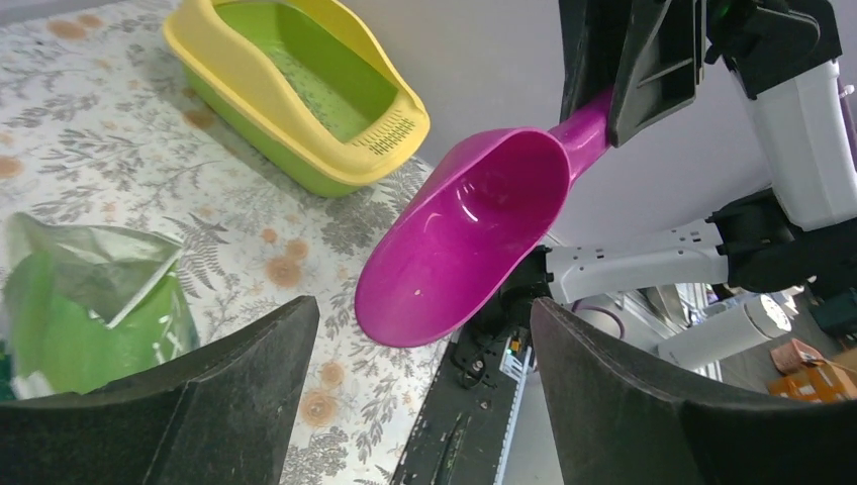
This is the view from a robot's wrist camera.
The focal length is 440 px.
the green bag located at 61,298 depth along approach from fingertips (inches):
1.0
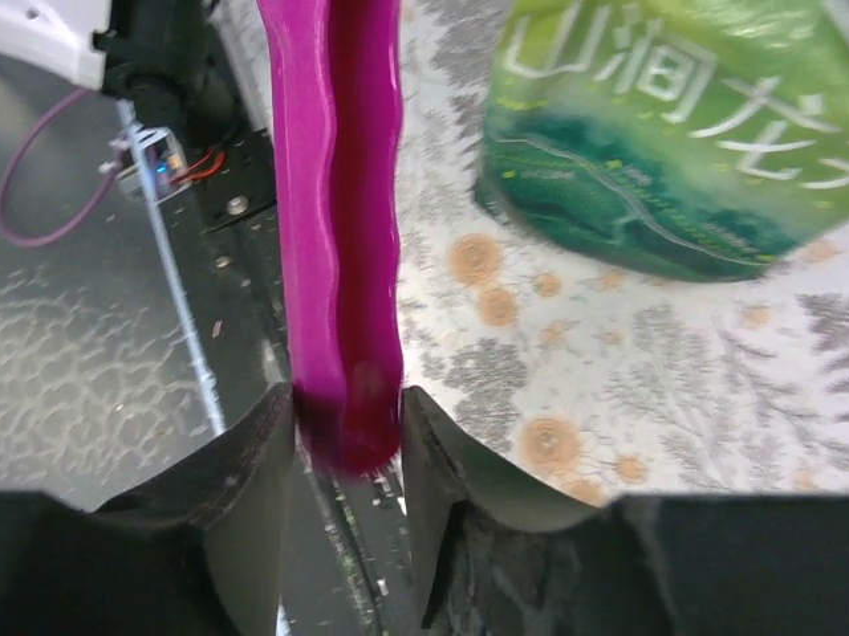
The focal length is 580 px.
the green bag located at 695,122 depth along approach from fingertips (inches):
5.6
